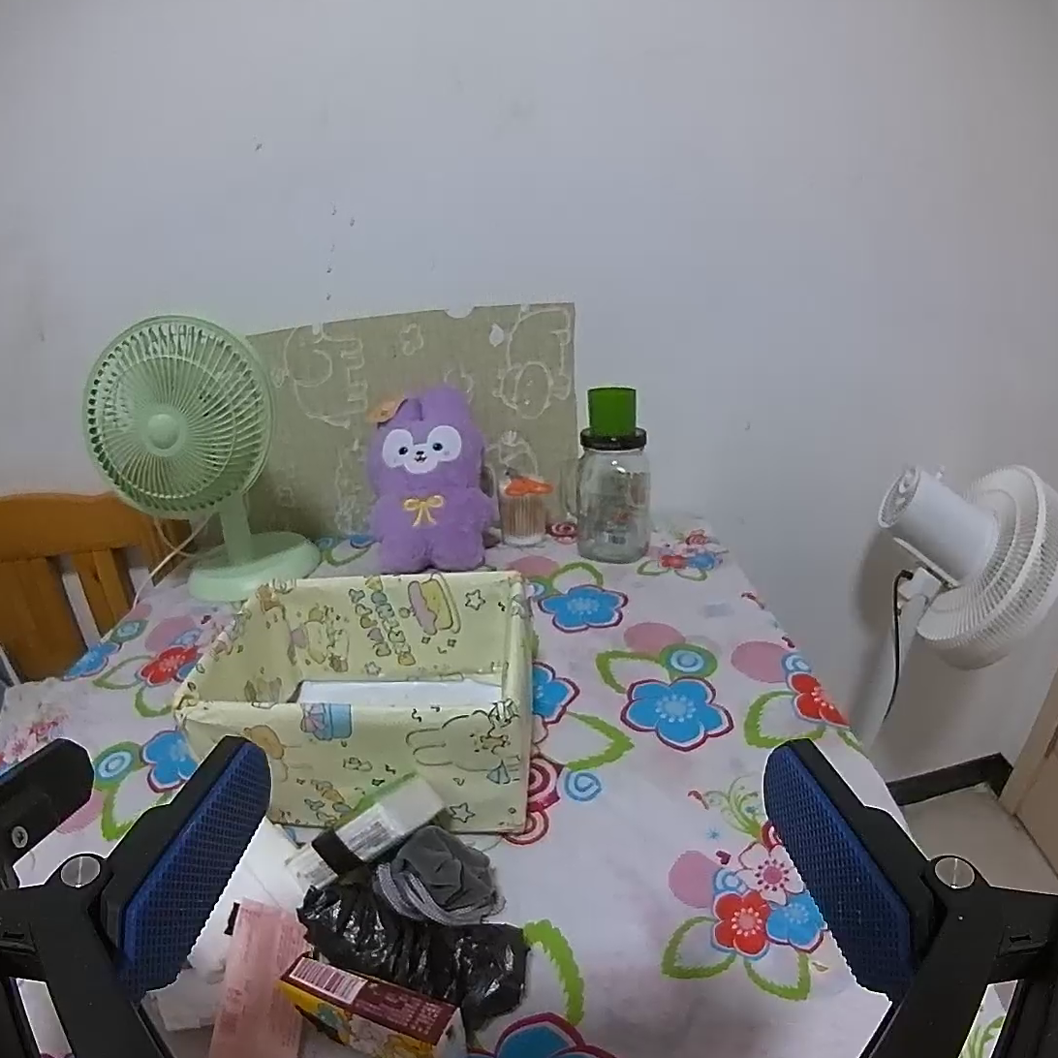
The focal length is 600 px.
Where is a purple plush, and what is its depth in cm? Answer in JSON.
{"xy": [429, 482], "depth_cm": 64.1}
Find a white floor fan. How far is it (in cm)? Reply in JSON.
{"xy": [972, 559], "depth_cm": 59.4}
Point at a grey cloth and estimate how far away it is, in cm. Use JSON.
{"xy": [439, 874], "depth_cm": 24.6}
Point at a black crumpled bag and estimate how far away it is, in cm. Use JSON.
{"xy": [415, 942], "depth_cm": 23.0}
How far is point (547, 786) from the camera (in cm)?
35.7
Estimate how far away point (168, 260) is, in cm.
62.0
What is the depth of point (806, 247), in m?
0.628
